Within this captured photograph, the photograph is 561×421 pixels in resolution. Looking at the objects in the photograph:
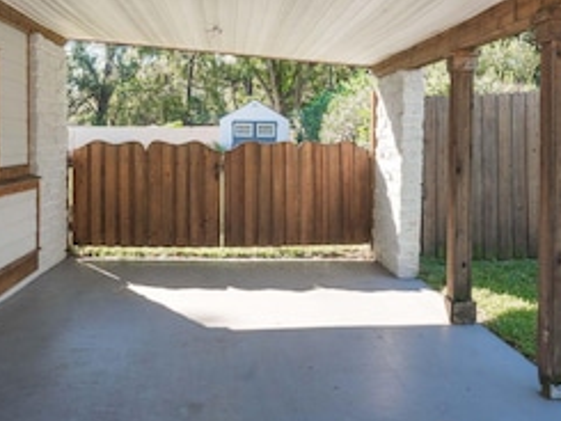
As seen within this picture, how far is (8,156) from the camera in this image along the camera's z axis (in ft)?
17.6

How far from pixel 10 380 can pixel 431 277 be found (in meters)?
4.01

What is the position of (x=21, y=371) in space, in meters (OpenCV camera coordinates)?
(-1.53, 0.92, 3.69)

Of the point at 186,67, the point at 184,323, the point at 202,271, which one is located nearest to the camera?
the point at 184,323

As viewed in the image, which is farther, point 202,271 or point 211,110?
point 211,110

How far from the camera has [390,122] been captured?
639 centimetres

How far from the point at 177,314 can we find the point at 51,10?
273 centimetres

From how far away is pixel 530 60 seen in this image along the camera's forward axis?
15861 mm

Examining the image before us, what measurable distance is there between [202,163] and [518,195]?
361 cm

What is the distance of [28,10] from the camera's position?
499 centimetres

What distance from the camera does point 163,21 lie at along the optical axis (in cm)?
511

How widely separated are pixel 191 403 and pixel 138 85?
2409 cm

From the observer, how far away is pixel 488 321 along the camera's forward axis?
485 cm

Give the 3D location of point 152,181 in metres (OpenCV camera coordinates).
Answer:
(-1.54, -0.38, 7.28)

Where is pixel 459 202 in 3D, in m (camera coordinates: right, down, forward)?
(1.39, -0.09, 4.88)

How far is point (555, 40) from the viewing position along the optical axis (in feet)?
10.8

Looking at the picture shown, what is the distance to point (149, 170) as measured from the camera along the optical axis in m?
7.27

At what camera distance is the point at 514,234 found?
6.94 meters

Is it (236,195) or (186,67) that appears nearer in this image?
(236,195)

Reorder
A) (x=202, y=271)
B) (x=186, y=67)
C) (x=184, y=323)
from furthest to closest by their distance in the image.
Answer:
1. (x=186, y=67)
2. (x=202, y=271)
3. (x=184, y=323)

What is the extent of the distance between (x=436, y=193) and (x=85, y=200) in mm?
4091

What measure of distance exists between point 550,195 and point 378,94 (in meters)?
3.53

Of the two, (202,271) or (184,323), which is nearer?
(184,323)
